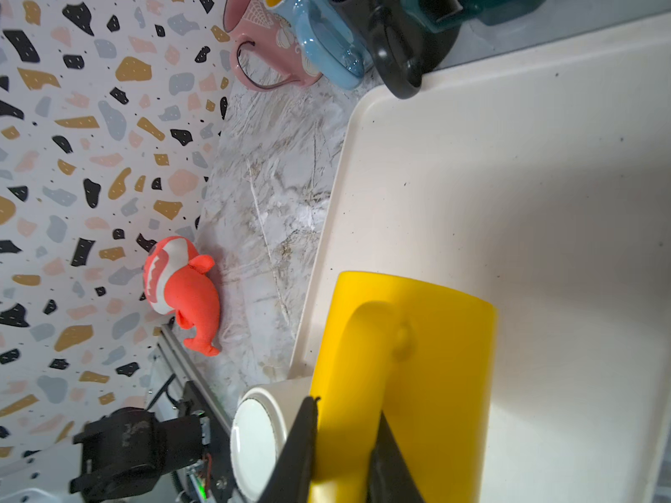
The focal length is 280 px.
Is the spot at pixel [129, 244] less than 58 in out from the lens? Yes
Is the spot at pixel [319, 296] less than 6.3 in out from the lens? No
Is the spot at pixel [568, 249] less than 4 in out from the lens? No
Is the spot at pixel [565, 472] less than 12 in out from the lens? Yes
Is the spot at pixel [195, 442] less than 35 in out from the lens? Yes
